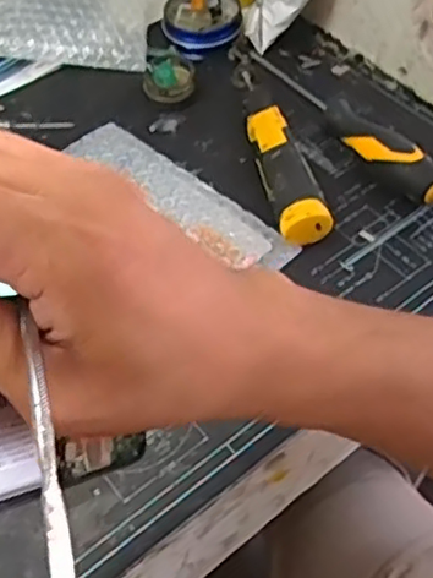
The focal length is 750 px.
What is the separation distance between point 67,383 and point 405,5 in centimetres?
41.8

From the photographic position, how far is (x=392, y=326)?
0.976 ft

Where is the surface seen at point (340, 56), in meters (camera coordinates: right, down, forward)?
(0.097, -0.182, 0.584)

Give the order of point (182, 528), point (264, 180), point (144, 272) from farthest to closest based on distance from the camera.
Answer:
point (264, 180) > point (182, 528) > point (144, 272)

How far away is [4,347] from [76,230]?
0.045 m

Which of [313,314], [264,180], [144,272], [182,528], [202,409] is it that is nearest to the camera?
[144,272]

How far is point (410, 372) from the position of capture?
11.14 inches

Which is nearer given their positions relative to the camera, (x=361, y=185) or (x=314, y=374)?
(x=314, y=374)

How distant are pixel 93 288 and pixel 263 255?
0.866 ft

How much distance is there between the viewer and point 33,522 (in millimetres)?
372

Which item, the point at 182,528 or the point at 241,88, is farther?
the point at 241,88

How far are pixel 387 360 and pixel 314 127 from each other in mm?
288

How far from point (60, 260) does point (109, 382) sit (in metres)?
0.043

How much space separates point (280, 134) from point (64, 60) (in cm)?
18.1

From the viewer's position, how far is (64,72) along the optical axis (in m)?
0.562

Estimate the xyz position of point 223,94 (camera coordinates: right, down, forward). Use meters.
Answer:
(0.005, -0.146, 0.557)

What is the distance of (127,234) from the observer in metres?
0.215

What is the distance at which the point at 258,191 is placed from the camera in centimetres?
49.1

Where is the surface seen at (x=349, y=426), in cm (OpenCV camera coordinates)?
(5.0, 5.2, 28.6)

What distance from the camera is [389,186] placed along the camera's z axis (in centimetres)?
50.0

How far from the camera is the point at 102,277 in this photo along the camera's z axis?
0.682 feet

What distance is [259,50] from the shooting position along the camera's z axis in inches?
22.99

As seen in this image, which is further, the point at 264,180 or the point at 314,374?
the point at 264,180
